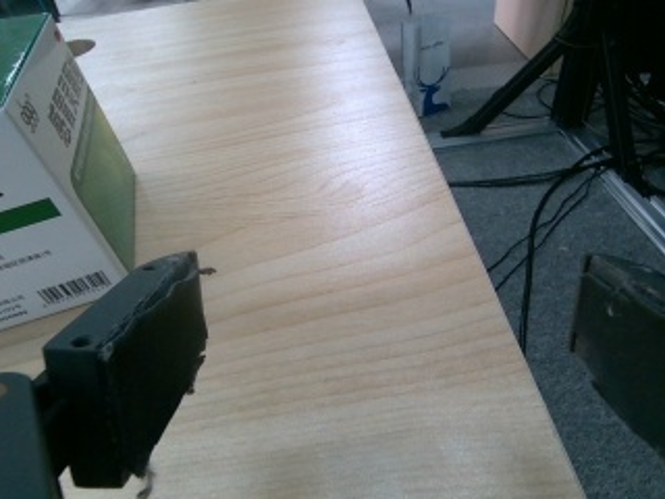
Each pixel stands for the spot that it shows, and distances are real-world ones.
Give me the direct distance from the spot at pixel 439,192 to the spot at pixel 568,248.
About 0.907 meters

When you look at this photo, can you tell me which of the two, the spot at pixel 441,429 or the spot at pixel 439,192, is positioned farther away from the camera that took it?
The spot at pixel 439,192

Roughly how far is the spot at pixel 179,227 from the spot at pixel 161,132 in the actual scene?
About 0.091 meters

